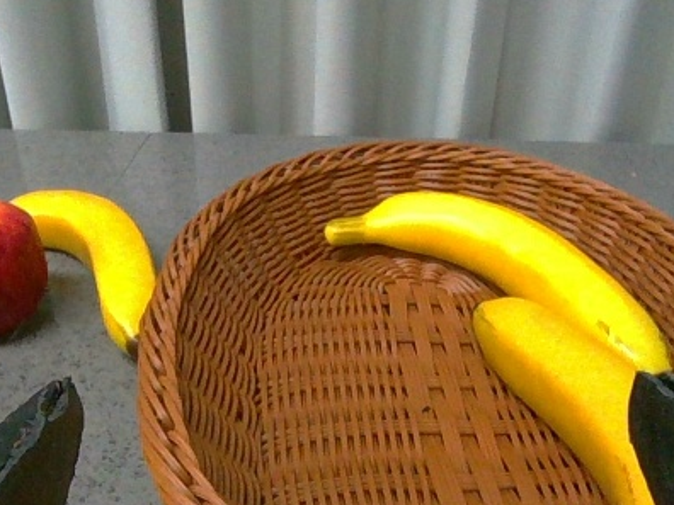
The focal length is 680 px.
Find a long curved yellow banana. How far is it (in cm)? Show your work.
Location: (485, 237)
Opposite edges: (376, 207), (653, 320)
Size in the image = sqrt((653 - 376)**2 + (320 - 207)**2) = 299 px
Real size ~ 15.8 cm
Distance = focal length * real size / size in the image = 680 * 15.8 / 299 = 35.9 cm
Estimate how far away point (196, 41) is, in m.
0.601
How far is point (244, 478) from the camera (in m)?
0.260
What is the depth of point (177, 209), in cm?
49.5
